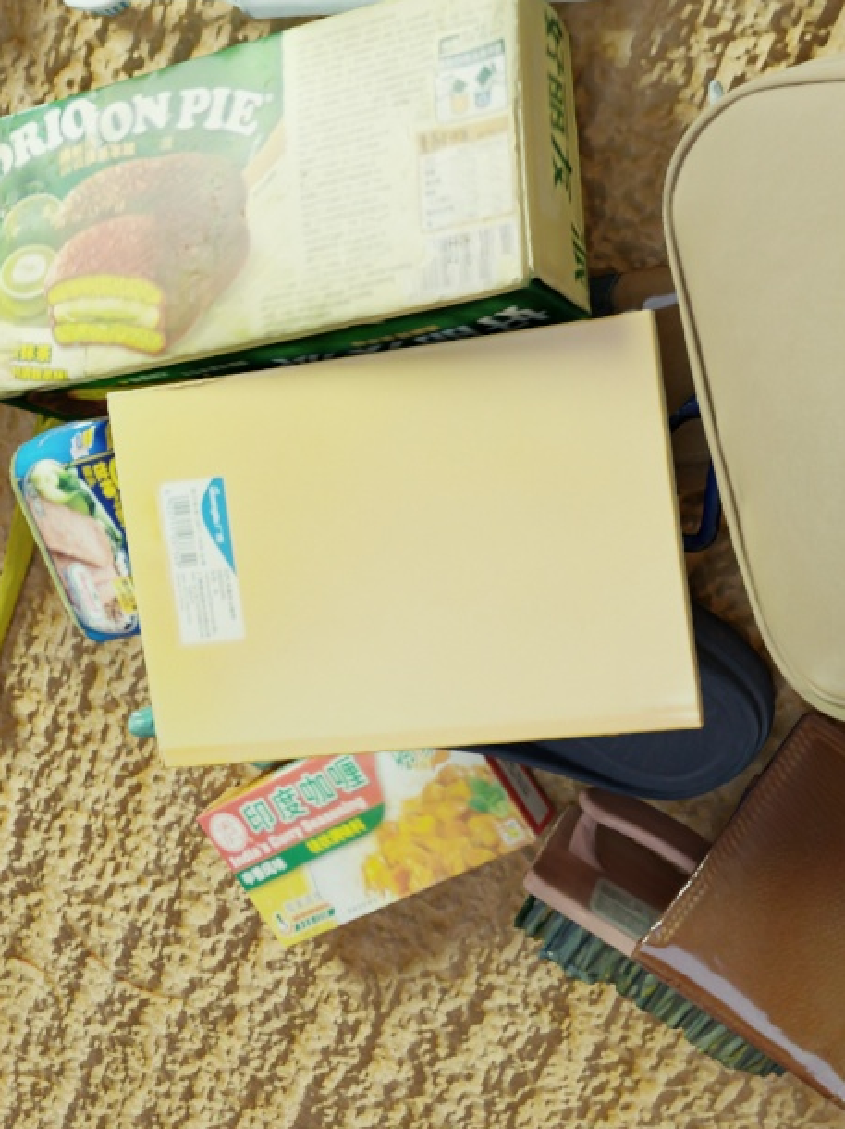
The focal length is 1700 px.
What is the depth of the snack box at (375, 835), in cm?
76.9
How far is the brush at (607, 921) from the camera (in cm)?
70.2
